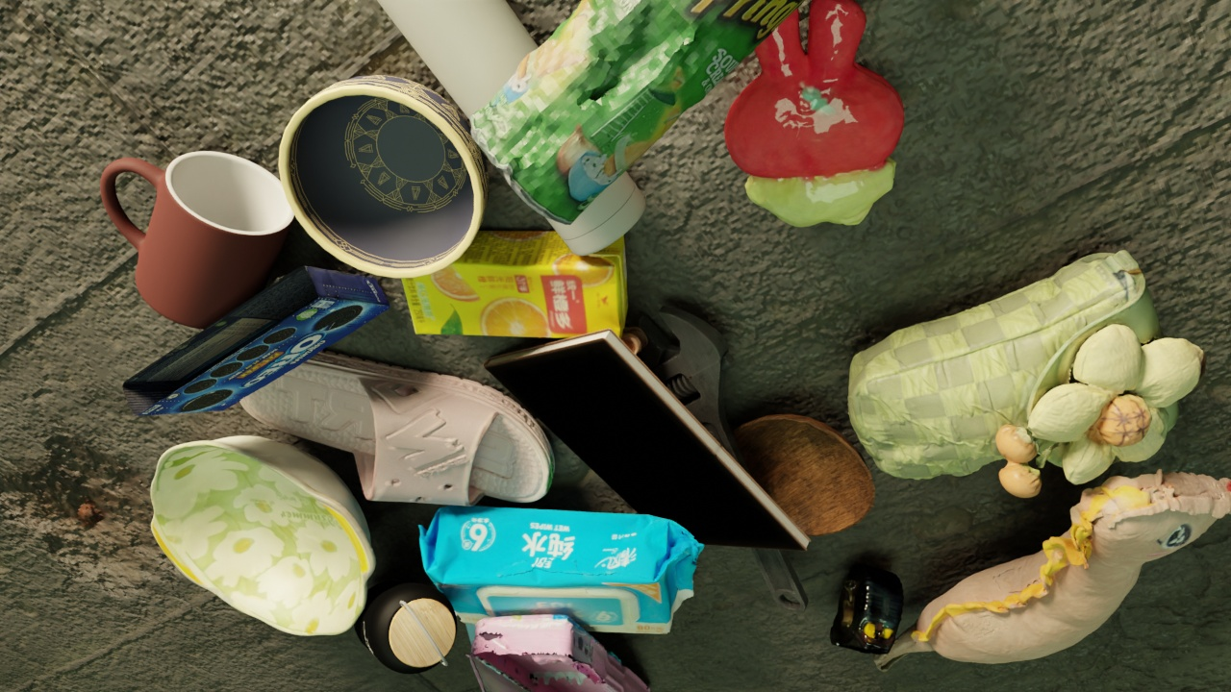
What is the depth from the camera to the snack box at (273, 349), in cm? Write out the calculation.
Opposite edges: (141, 414), (367, 276)
Actual span across the line of sight ≈ 16.8 cm
Span in pixels = √((367 - 141)² + (414 - 276)²) = 265 px
Focal length ≈ 880 px
Depth = focal length × actual span / span in pixels = 880 × 16.8 / 265 = 55.8 cm
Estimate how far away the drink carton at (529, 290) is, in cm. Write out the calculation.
Opposite edges: (402, 283), (626, 283)
Actual span across the line of sight ≈ 13.9 cm
Span in pixels = 626 - 402 = 224 px
Depth = focal length × actual span / span in pixels = 880 × 13.9 / 224 = 54.6 cm
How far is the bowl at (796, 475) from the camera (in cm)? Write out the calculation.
Opposite edges: (762, 416), (857, 522)
Actual span across the line of sight ≈ 9.8 cm
Span in pixels = √((857 - 762)² + (522 - 416)²) = 142 px
Depth = focal length × actual span / span in pixels = 880 × 9.8 / 142 = 60.7 cm
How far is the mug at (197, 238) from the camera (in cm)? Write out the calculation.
Opposite edges: (108, 214), (293, 215)
Actual span across the line of sight ≈ 11.3 cm
Span in pixels = √((293 - 108)² + (215 - 214)²) = 185 px
Depth = focal length × actual span / span in pixels = 880 × 11.3 / 185 = 53.8 cm
